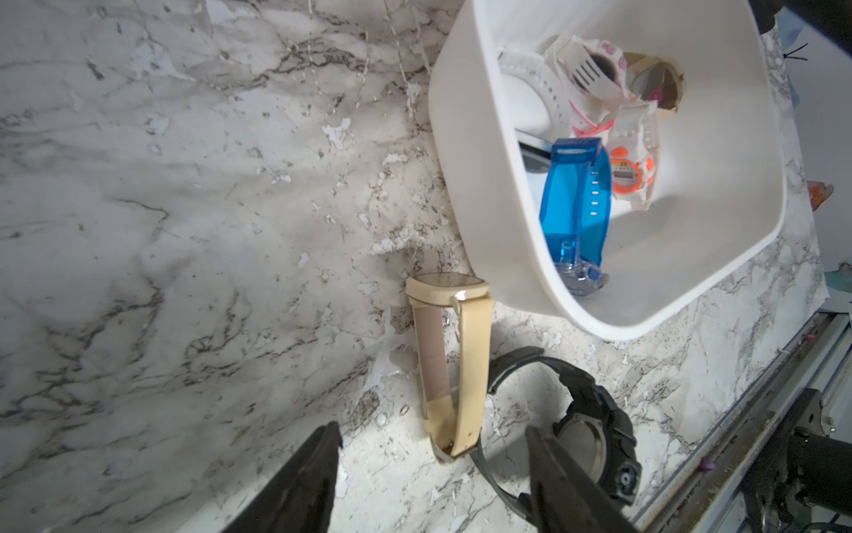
Which half, top or bottom, does the white storage box at 711,213 occupy after the frame is given a three-quarter turn clockwise? Return JSON.
Answer:
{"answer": "top"}
If this picture were projected onto a screen, which side would the white storage box at 711,213 be on for the audience in front: right or left? Return JSON.
Answer:
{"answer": "right"}
To bring the beige watch at 442,289 toward the translucent blue watch at 578,187, should the gripper drag it leftward in the image? Return JSON.
Answer:
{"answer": "no"}
Seen from the camera, in which direction would pushing the beige watch at 442,289 sideways never bring it nearer to the translucent blue watch at 578,187: right or left? Return JSON.
Answer:
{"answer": "left"}
Calling sorted(objects, key=lambda o: o.y) on pixel coordinates with y pointing down, which is last, the beige watch at 442,289 or the translucent blue watch at 578,187? Return JSON.
Answer:
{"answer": "the beige watch"}
